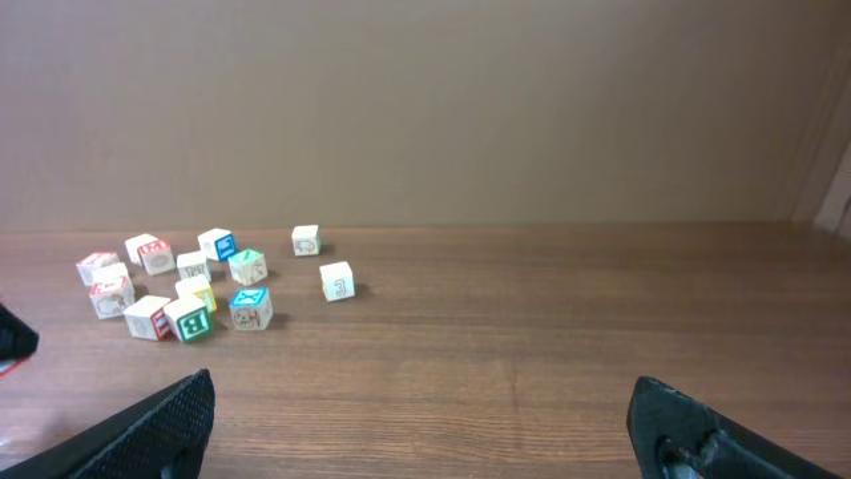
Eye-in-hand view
**Question:** To pick up the baseball cube at pixel (253, 301), how wide is it across? I need it in cm. A rough figure will do. Write numbers in words.
**Answer:** four centimetres

**Question:** How far off is the baseball cube at pixel (253, 301) from whoever took this picture? I need it in cm. A rough figure will do. Write numbers in words.
**Answer:** forty-one centimetres

